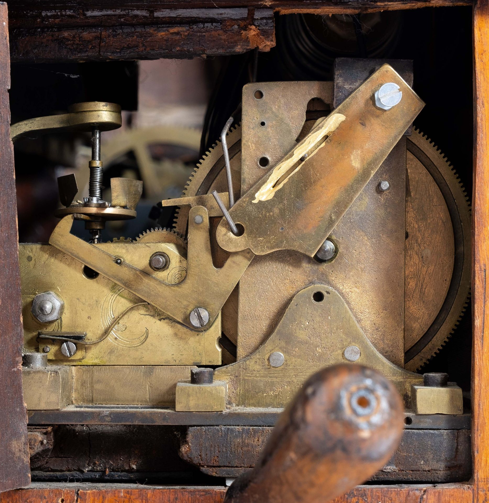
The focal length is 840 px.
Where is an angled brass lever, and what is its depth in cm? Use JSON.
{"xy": [321, 173], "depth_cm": 30.0}
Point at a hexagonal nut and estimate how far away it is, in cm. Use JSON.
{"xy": [47, 307], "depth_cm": 30.6}
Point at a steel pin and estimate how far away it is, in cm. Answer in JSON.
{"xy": [227, 161], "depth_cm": 30.6}
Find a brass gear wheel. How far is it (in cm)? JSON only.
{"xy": [413, 272], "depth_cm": 31.5}
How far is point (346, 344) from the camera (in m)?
0.301
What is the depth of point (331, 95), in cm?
31.1
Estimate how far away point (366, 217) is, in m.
0.311
